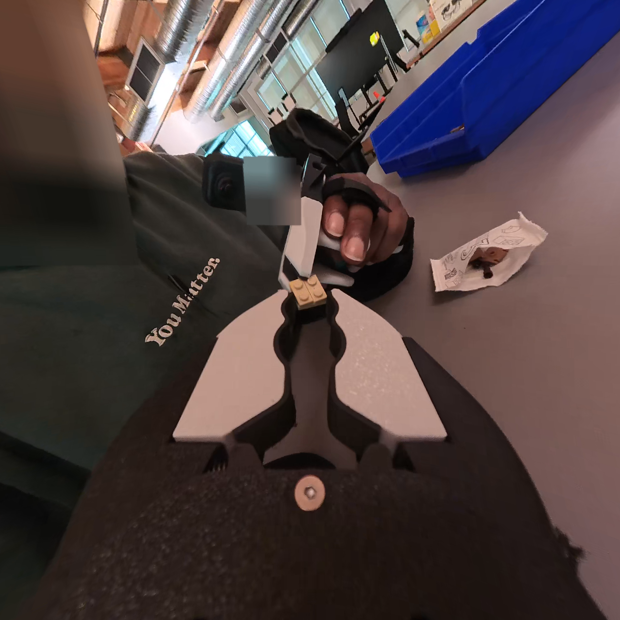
I'd like the distance from the camera to pixel (356, 4). No need to be exact. Say it as you would aloud.
Answer:
fifteen feet
Guess how far pixel (424, 53) is from the lens. No need to be exact. Say it as you would aloud.
Answer:
seven feet
What's the distance to pixel (351, 39) from the camera position? No need to be exact. Say it as you would aloud.
Answer:
fourteen feet
Depth-wise, which is further back, pixel (257, 25) or pixel (79, 320)?
Answer:
pixel (257, 25)
Would you say pixel (376, 451) or pixel (389, 358) is farther from the camera?
Answer:
pixel (389, 358)
Taking depth into account, what's the distance between pixel (356, 4) and pixel (389, 358)? No need to be exact. Say it as you would aloud.
Answer:
twenty-four feet
If you measured straight from pixel (424, 53) to pixel (351, 39) with a ruler, what would you get? No need to be exact. Say it as you would aloud.
Answer:
ten feet
